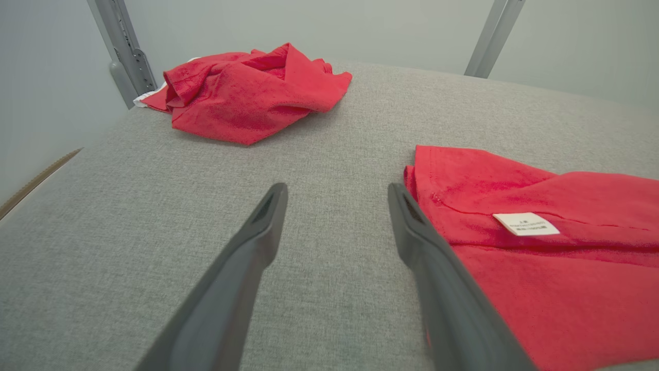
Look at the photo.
1. At what distance from the camera does point column 369, row 347 appear? I need it in metres. Roughly is fine.
0.14
2. How far apart are point column 134, row 231 and point column 369, row 347 in real space, point to point? I need it in metres. Roughly is fine.
0.17
3. quick q: point column 541, row 154 under 0.5 m from the cam? Answer yes or no.
Yes.
4. Do you think the garment at column 541, row 257 or point column 429, row 267 is closer to the camera?
point column 429, row 267
